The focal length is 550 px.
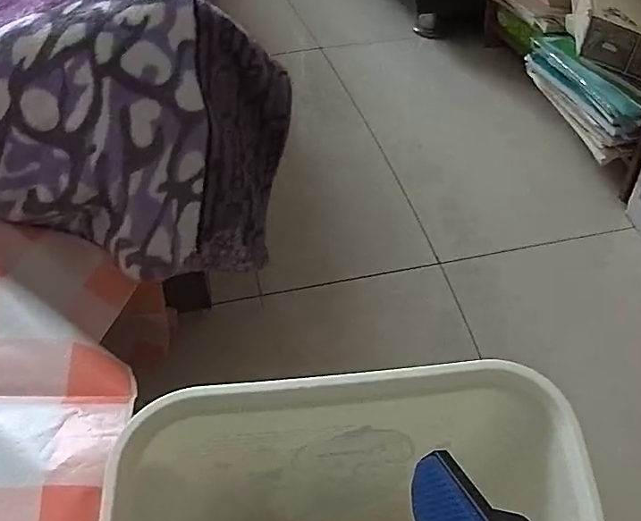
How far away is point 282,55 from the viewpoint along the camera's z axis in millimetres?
1044

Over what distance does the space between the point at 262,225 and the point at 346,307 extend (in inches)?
6.97

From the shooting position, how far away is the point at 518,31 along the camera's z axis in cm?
91.6

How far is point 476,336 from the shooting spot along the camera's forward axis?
59.3 centimetres

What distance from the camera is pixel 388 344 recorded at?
1.926 ft

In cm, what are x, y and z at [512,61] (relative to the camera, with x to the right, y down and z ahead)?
(40.2, -39.7, 101.5)

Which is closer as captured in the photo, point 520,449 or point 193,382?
point 520,449

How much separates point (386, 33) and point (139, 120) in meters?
0.862

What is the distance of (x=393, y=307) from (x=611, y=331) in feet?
0.894

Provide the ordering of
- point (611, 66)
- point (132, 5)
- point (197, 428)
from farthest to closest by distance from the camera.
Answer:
point (611, 66) > point (132, 5) > point (197, 428)

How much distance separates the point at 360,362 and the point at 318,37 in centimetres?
78.0

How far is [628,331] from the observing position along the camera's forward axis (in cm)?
59.3

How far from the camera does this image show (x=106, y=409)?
0.876 feet

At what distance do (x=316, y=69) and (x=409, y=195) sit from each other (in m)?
0.386

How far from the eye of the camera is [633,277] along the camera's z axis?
0.646 meters

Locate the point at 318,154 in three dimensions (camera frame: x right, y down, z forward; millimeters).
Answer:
(1, -158, 816)

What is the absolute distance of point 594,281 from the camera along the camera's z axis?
0.644 m

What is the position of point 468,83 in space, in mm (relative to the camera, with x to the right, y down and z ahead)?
(281, -321, 955)

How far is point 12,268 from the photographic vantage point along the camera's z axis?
37.8 cm

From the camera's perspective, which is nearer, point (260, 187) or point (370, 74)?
point (260, 187)

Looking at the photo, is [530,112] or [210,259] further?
[530,112]

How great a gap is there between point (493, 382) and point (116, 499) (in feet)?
0.619

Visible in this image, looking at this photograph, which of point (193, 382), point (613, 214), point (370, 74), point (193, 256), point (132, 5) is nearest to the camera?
point (132, 5)
